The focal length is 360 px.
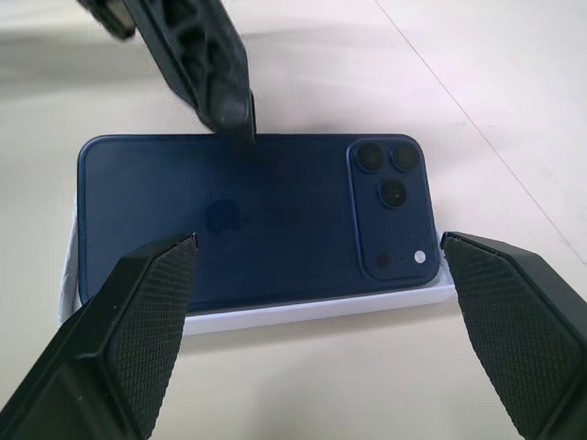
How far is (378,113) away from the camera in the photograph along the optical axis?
263 mm

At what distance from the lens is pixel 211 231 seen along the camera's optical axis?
144 mm

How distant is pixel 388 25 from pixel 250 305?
317 millimetres

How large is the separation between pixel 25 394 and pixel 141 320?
0.019m

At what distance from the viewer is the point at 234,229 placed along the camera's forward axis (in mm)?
147

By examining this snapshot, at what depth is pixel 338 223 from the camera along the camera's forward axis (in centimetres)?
16.0

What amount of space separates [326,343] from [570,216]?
18.6cm

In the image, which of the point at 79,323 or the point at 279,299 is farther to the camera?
the point at 279,299

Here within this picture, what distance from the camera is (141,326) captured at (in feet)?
0.216

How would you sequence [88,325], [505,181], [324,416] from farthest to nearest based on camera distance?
[505,181] > [324,416] > [88,325]

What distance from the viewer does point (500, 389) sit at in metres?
0.074

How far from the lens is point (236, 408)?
0.129 m

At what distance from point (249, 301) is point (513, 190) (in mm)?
191

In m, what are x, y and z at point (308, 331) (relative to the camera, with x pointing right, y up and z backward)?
(0.008, -0.048, -0.153)

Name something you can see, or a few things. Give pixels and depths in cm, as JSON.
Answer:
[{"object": "white box", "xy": [276, 314], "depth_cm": 15.0}]

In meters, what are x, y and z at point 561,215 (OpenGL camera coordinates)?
(0.172, 0.002, -0.224)

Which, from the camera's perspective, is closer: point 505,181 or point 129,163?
point 129,163

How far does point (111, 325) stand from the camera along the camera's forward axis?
0.192ft
